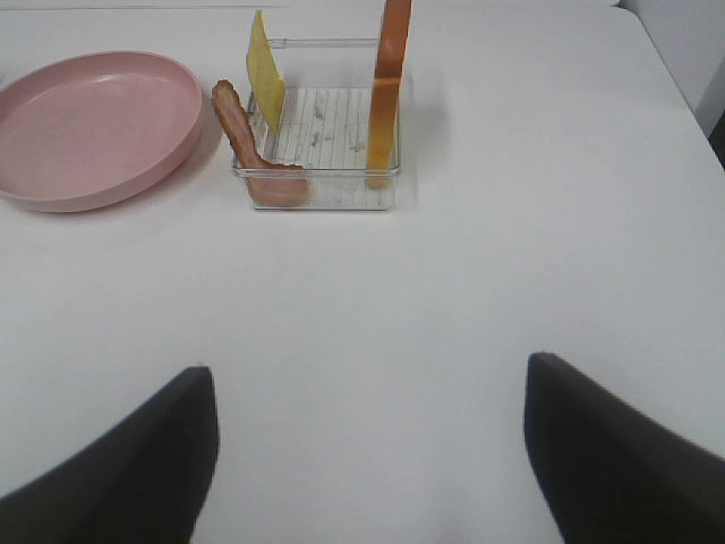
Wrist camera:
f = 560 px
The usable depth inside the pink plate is 0.023 m.
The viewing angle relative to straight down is 37°.
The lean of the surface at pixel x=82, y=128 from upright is 89°.
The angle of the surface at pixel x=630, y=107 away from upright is 90°.
